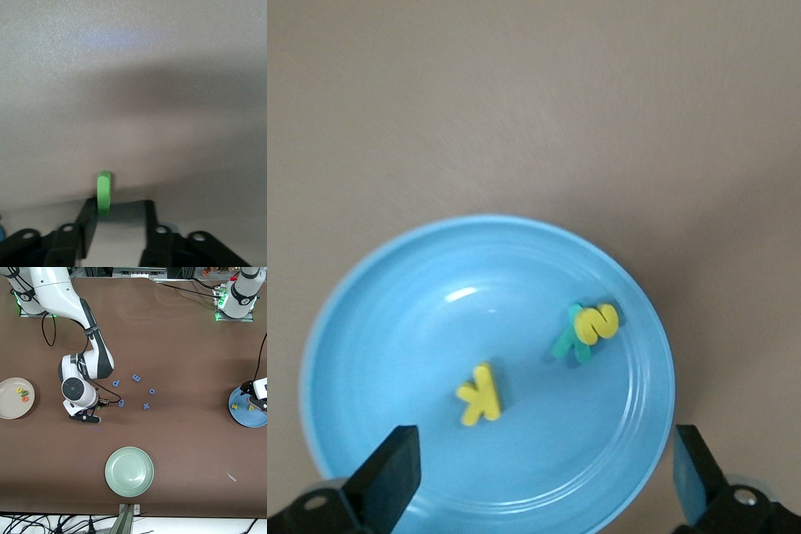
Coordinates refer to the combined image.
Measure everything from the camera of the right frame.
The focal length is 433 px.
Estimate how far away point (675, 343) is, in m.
0.26
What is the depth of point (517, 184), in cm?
24.4
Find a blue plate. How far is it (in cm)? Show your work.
Pixel: (384, 332)
Edge pixels: (300, 375), (675, 375)
Apparent size = 675 - 300 = 375 px
Real size ≈ 19.9 cm
Depth = focal length · real size / apparent size = 433 · 19.9 / 375 = 23.0 cm
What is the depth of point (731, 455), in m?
0.27
